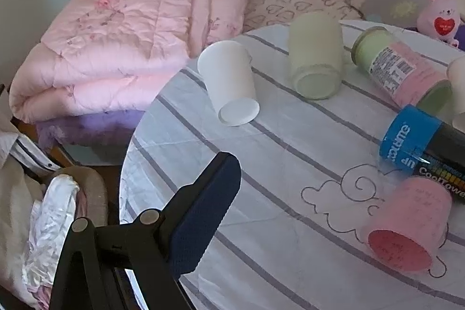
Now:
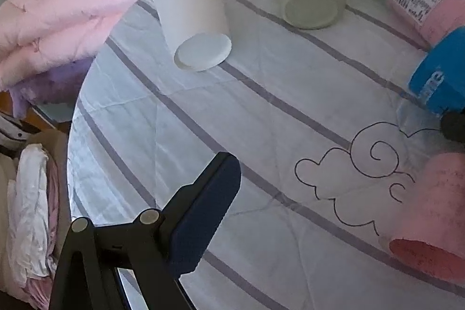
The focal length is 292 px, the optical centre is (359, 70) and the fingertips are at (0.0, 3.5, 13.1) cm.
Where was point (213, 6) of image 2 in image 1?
[245, 80]
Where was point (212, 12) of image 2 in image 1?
[245, 85]
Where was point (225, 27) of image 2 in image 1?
[254, 95]
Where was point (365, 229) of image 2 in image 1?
[348, 235]
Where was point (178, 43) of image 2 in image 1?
[220, 105]
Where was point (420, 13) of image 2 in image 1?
[392, 88]
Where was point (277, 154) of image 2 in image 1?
[288, 183]
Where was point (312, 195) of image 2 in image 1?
[312, 210]
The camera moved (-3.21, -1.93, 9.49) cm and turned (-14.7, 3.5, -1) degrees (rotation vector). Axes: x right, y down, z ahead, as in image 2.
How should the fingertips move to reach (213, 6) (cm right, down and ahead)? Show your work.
In image 1: (245, 80)
Lens distortion: too large to triangulate
Depth by eye ≈ 21.2 cm
Right of the camera ≈ -11.9 cm
Down from the camera ≈ -5.2 cm
Offset = (right, down, depth) − fingertips = (-11.9, -5.2, 21.2) − (0.0, 3.5, 13.1) = (-11.9, -8.7, 8.1) cm
If I closed now, would that point be between the fingertips? no
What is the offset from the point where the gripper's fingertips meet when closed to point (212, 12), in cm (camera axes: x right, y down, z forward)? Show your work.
In image 1: (245, 85)
Lens distortion: too large to triangulate
Depth by eye ≈ 20.9 cm
Right of the camera ≈ -11.7 cm
Down from the camera ≈ -4.6 cm
Offset = (right, down, depth) − fingertips = (-11.7, -4.6, 20.9) − (0.0, 3.5, 13.1) = (-11.7, -8.1, 7.8) cm
If I closed now, would that point be between the fingertips? no
